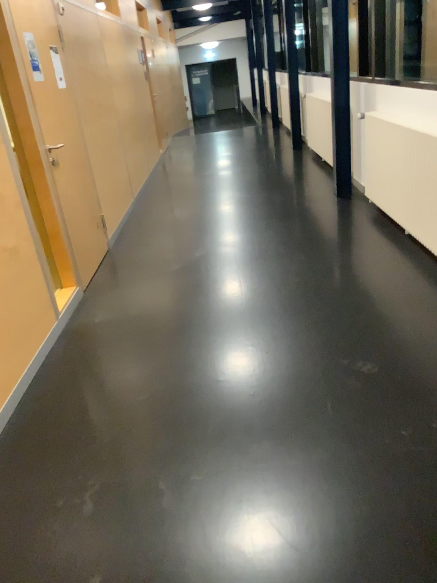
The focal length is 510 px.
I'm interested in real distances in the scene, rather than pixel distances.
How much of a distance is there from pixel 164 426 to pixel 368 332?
1195 mm

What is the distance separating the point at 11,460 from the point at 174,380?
0.81 metres

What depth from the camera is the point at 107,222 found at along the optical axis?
479 centimetres

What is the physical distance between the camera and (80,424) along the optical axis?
2.32m

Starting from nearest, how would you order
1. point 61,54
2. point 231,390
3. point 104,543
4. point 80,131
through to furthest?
point 104,543, point 231,390, point 61,54, point 80,131

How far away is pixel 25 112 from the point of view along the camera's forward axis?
3.09 m

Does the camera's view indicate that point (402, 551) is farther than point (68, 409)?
No

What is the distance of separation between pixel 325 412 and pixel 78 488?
1.05m

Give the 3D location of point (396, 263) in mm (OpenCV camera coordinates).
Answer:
(1230, -193, 3501)

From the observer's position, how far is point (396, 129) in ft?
12.3

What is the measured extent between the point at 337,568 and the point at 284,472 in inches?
16.3

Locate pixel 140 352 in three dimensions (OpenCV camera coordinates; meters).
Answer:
(-0.43, 0.34, 2.84)

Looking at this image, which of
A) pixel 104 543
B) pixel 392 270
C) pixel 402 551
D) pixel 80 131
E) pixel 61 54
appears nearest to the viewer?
pixel 402 551

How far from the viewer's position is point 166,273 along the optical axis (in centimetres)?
389

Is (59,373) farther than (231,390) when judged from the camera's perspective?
Yes

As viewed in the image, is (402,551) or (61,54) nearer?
(402,551)

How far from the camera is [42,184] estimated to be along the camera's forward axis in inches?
128

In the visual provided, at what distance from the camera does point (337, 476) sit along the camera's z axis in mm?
1829

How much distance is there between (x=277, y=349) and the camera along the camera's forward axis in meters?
2.68

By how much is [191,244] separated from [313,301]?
162 cm

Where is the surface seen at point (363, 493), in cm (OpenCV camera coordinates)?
(50, 69, 175)

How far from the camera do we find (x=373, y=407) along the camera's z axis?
2154 mm

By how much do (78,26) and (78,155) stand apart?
51.5 inches
